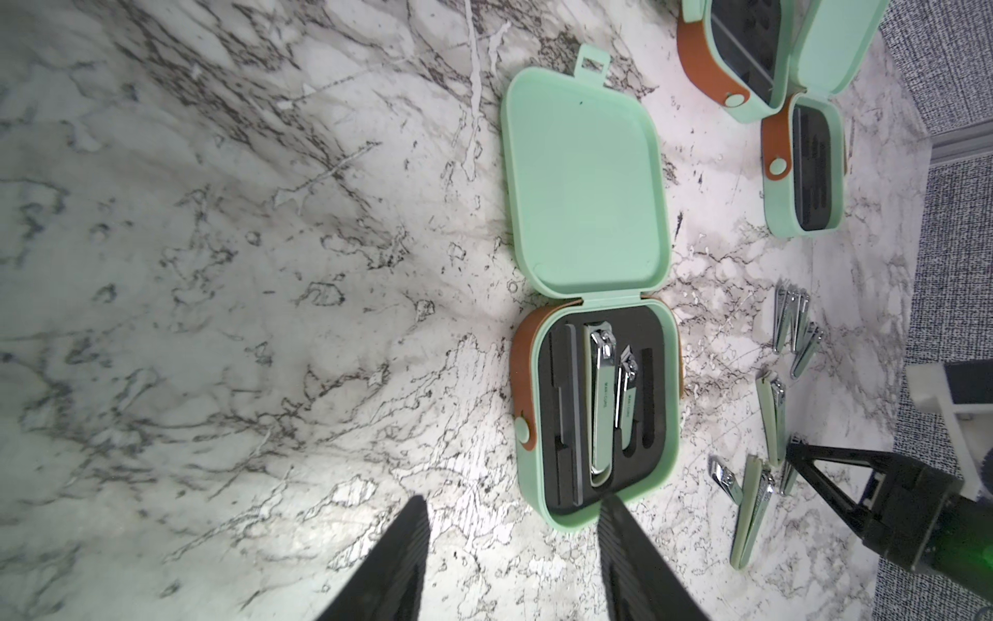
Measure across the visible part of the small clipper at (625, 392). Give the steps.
Physical size: about 5.3 cm
Edge pixels: (621, 447), (630, 348)
Size in the image = sqrt((630 - 621)^2 + (447 - 348)^2) = 99 px
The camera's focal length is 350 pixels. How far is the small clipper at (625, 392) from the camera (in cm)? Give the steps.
Distance = focal length * physical size / size in the image = 350 * 5.3 / 99 = 18.7 cm
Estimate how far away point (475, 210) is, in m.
0.160
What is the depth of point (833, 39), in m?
0.266
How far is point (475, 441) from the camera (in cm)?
16.5
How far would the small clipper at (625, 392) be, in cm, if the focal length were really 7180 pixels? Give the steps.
Distance = focal length * physical size / size in the image = 7180 * 5.3 / 99 = 384.4 cm
